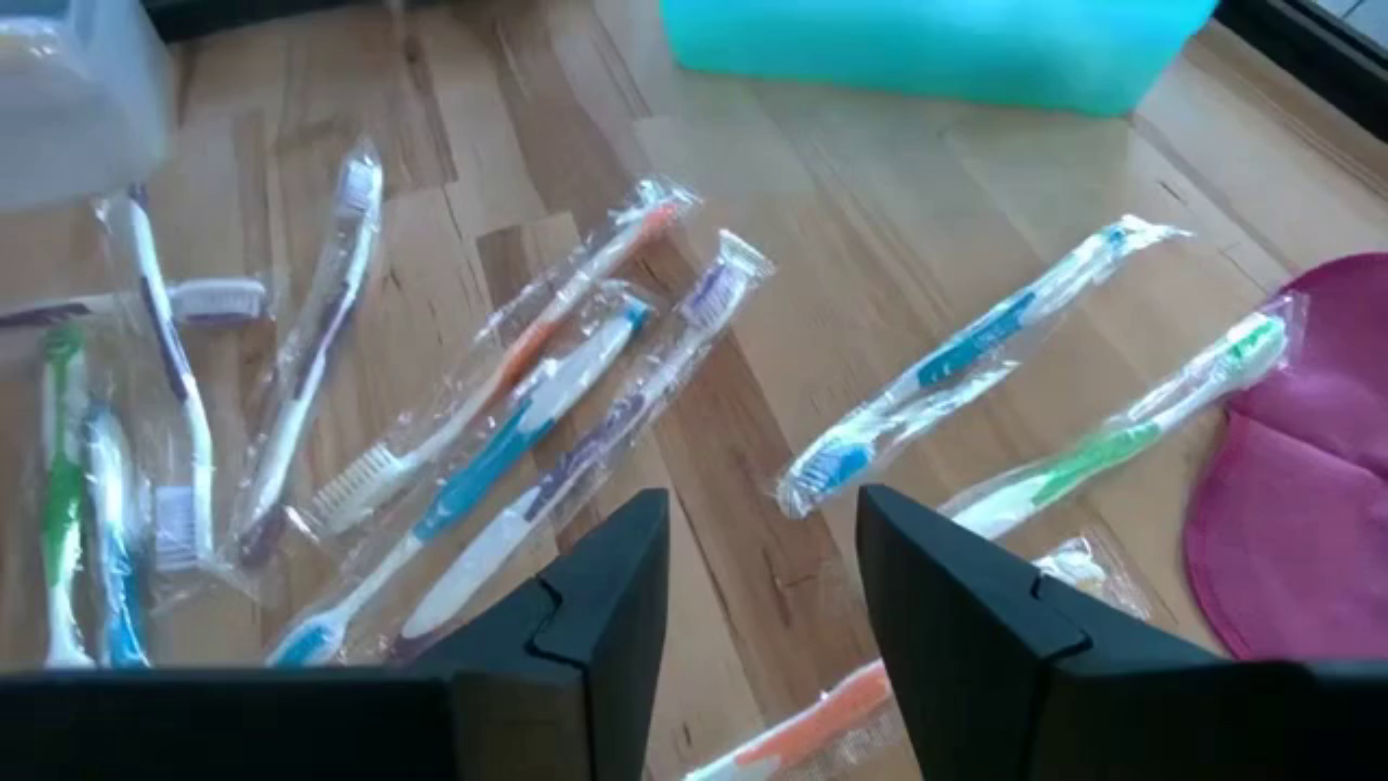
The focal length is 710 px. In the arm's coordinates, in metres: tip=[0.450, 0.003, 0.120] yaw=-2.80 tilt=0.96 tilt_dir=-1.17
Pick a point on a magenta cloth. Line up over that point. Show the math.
Magenta cloth: at (1289, 500)
Where the gripper would land: (783, 680)
Offset right in the image ≈ 0.172 m
Offset up in the image ≈ 0.054 m
Image right, in the arm's axes = (cos(yaw), sin(yaw)) = (cos(-2.80), sin(-2.80)) = (-0.942, -0.335)
Image up, in the arm's axes = (-sin(yaw), cos(yaw)) = (0.335, -0.942)
Move = offset right · image right + offset up · image up = 0.172 · (-0.942, -0.335) + 0.054 · (0.335, -0.942) = (-0.144, -0.108) m
Target = tip + move = (0.450, 0.003) + (-0.144, -0.108) = (0.306, -0.105) m
Length of the move = √((-0.144)² + (-0.108)²) = 0.180 m
Lined up already (within 0.02 m)? 0.180 ≥ 0.02, so no
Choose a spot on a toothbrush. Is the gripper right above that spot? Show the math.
Toothbrush: at (311, 643)
Where the gripper would land: (783, 680)
Offset right in the image ≈ -0.143 m
Offset up in the image ≈ 0.009 m
Image right, in the arm's axes = (cos(yaw), sin(yaw)) = (cos(-2.80), sin(-2.80)) = (-0.942, -0.335)
Image up, in the arm's axes = (-sin(yaw), cos(yaw)) = (0.335, -0.942)
Move = offset right · image right + offset up · image up = -0.143 · (-0.942, -0.335) + 0.009 · (0.335, -0.942) = (0.138, 0.039) m
Target = tip + move = (0.450, 0.003) + (0.138, 0.039) = (0.588, 0.042) m
Length of the move = √(0.138² + 0.039²) = 0.143 m
Lined up (within 0.02 m)? 0.143 ≥ 0.02, so no
